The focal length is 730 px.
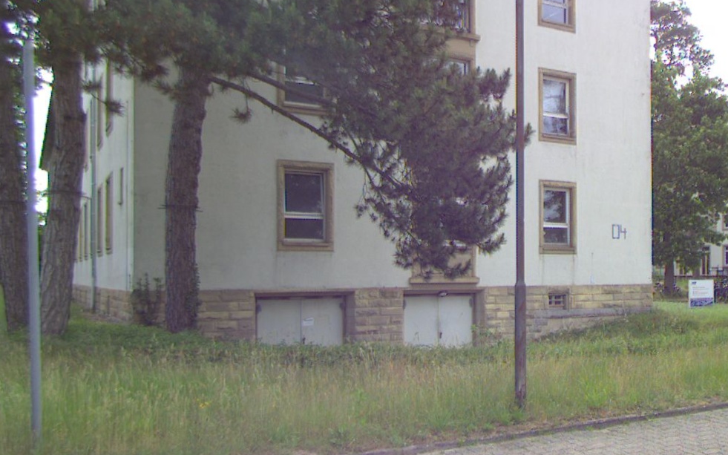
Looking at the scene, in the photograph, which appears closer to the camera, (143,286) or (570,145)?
(143,286)

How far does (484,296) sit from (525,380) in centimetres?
1456

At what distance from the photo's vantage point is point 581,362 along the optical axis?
8.05 meters

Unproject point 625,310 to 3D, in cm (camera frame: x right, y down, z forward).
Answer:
(861, 262, 2313)

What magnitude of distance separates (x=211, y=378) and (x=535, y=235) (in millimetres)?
16653

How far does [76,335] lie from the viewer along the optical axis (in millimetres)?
11272

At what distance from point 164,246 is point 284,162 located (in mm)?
5709

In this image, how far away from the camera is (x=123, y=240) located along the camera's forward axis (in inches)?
742

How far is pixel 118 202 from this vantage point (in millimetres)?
19710

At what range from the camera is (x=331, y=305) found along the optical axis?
66.3 ft

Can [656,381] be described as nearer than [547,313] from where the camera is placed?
Yes

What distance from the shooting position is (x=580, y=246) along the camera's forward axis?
2335cm

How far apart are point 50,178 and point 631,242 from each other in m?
18.4

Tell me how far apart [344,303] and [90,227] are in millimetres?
11252

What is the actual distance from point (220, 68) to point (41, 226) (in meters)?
5.17

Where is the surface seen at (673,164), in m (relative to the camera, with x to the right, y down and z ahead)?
(15.36, -3.06, 34.79)

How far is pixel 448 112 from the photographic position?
10014mm

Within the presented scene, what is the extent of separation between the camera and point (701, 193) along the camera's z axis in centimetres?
3592

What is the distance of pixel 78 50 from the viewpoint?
348 inches

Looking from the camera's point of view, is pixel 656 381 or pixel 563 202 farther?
pixel 563 202

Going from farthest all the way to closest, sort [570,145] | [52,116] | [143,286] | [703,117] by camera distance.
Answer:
[703,117] > [570,145] > [143,286] > [52,116]

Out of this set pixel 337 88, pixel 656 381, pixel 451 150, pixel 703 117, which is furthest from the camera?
pixel 703 117

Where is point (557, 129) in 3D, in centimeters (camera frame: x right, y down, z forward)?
(629, -306, 2326)
